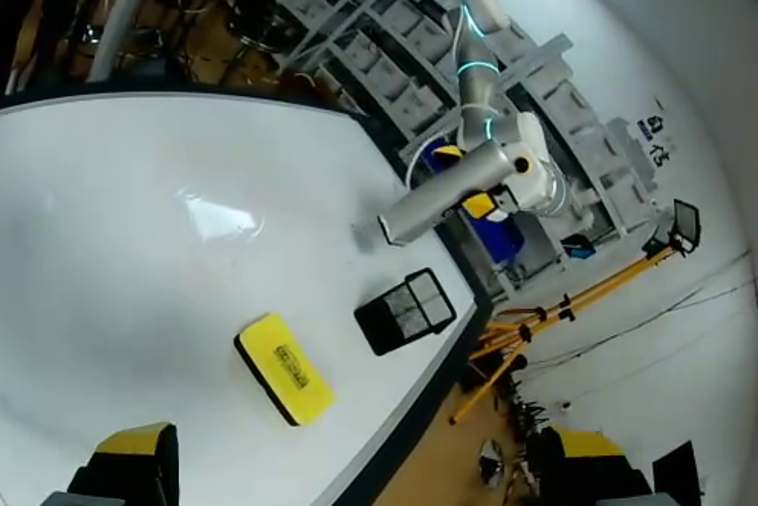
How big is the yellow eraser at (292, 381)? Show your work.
Actual size ~ 10.8 cm
Edge pixels: (252, 325), (317, 416)
Apparent size = sqrt((317 - 252)**2 + (416 - 325)**2) = 112 px
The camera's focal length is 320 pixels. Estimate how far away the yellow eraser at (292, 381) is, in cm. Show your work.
Distance = focal length * actual size / apparent size = 320 * 10.8 / 112 = 30.9 cm
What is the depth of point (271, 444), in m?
0.274
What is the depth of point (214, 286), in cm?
30.8
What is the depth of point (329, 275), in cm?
43.7
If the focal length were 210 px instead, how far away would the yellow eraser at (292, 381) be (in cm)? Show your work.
Distance = focal length * actual size / apparent size = 210 * 10.8 / 112 = 20.2 cm
